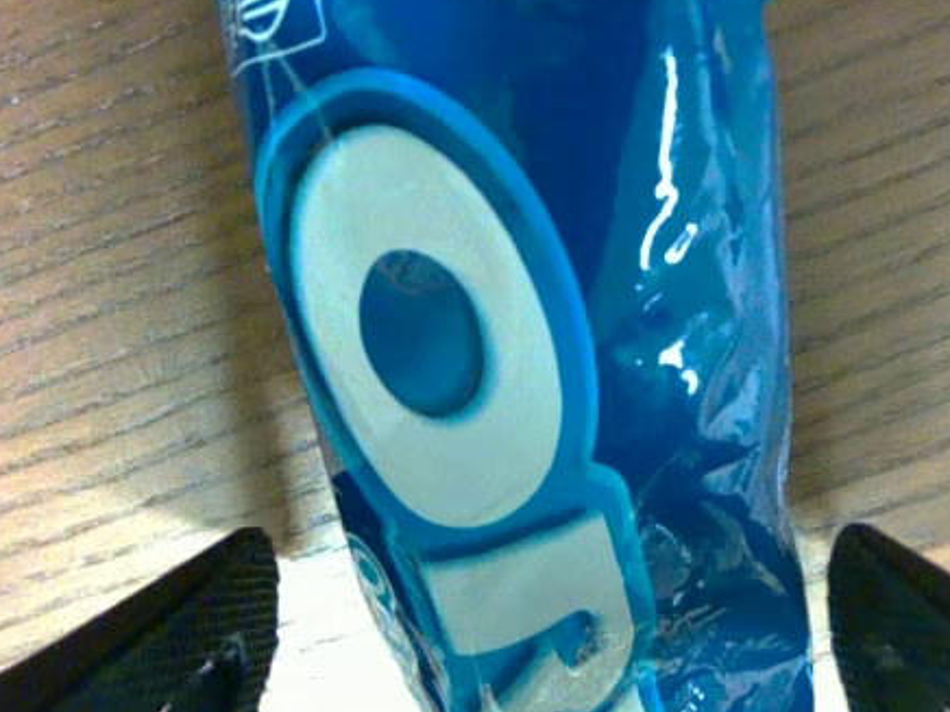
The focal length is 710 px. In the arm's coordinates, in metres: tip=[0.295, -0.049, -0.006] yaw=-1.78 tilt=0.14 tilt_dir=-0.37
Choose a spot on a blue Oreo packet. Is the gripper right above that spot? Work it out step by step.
Blue Oreo packet: at (506, 327)
Going straight down, the gripper lands at: (542, 547)
Gap right in the picture ≈ -0.002 m
Gap up in the picture ≈ 0.045 m
Picture right, in the arm's axes = (cos(yaw), sin(yaw)) = (cos(-1.78), sin(-1.78)) = (-0.208, -0.978)
Picture up, in the arm's axes = (-sin(yaw), cos(yaw)) = (0.978, -0.208)
Move = gap right * picture right + gap up * picture up = -0.002 * (-0.208, -0.978) + 0.045 * (0.978, -0.208) = (0.044, -0.007) m
Goal = tip + move = (0.295, -0.049) + (0.044, -0.007) = (0.339, -0.056) m
Length of the move = sqrt(0.044^2 + (-0.007)^2) = 0.045 m
Lined up (within 0.02 m)? 0.045 >= 0.02, so no
